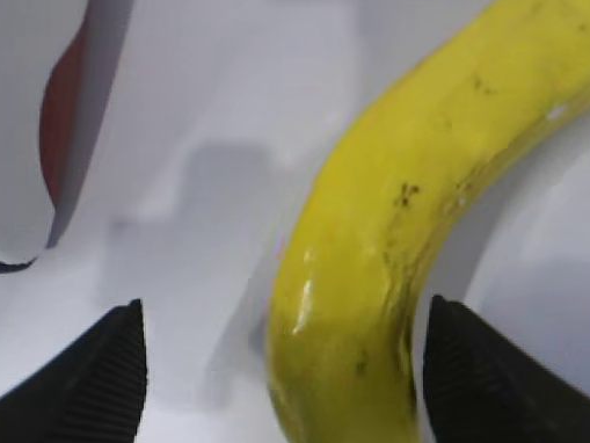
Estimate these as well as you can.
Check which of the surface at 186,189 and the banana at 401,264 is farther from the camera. surface at 186,189
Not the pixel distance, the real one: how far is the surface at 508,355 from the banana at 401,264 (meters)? 0.029
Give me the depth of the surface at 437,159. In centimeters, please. 12.0
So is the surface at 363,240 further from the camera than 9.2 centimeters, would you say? yep
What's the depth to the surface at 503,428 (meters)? 0.084
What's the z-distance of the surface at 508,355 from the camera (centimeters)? 9.4
